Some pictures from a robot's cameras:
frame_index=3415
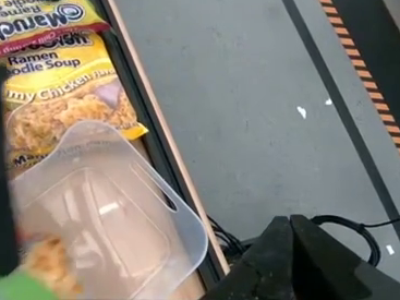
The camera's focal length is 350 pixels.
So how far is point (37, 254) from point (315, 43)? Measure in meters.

About 1.69 m.

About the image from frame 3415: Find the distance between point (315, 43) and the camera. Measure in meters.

Point (315, 43) sits about 1.68 m away.

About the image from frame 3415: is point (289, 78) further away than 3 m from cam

No

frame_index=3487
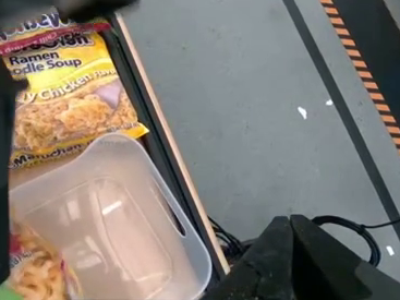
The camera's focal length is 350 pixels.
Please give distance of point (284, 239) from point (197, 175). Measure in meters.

Just about 1.19 m.

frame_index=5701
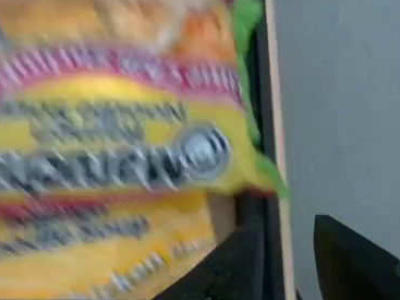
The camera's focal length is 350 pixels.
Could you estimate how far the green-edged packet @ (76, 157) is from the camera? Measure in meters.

About 0.15 m.

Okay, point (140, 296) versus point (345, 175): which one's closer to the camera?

Point (140, 296) is nearer.

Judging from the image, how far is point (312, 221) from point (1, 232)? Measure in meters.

I'd say 1.01 m.

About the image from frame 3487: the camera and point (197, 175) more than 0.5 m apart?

Yes

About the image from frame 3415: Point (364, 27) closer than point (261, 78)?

No

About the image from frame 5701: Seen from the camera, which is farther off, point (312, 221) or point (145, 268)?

Point (312, 221) is deeper.

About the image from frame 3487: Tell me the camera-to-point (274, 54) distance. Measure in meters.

About 1.58 m.

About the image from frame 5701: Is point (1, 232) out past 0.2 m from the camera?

No

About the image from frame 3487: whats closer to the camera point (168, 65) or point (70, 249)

Point (70, 249) is closer.

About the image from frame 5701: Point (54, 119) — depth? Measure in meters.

That's 0.15 m.

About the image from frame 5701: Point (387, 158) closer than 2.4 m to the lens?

Yes

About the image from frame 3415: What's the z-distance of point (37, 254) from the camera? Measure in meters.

It's about 0.26 m away.

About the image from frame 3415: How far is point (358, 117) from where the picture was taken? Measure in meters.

Somewhere near 1.61 m.

